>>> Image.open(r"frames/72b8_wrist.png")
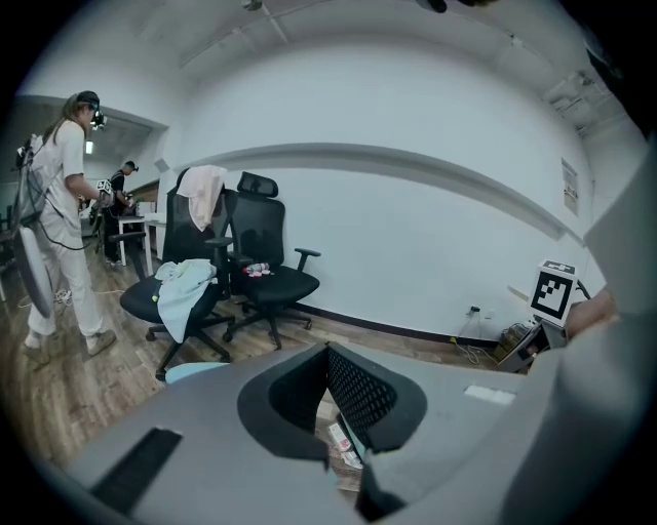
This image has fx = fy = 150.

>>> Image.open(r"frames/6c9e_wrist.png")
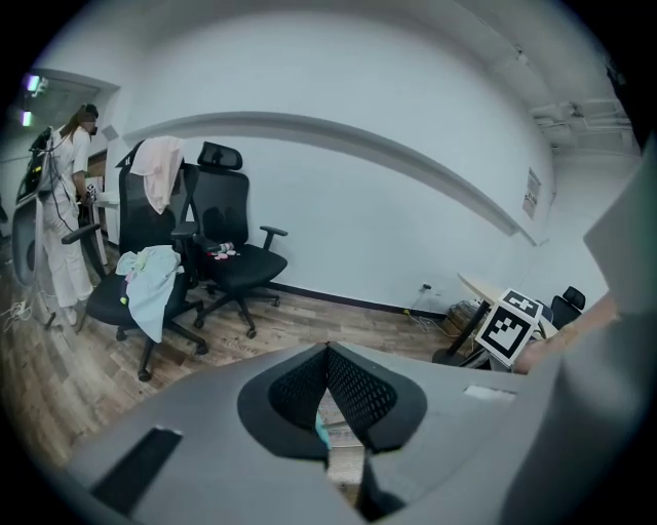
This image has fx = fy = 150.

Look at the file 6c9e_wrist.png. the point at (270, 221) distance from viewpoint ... 49in
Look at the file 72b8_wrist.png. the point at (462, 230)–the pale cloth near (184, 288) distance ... 72in
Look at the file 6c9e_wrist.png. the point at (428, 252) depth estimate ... 54in
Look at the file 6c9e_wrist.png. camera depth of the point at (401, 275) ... 57in
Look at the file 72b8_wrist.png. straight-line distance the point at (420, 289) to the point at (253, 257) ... 54in
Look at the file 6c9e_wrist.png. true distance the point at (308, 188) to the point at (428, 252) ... 49in
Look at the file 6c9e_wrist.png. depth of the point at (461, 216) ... 48in
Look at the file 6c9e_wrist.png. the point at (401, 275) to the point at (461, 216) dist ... 33in
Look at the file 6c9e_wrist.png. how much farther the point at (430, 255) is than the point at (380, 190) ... 9in
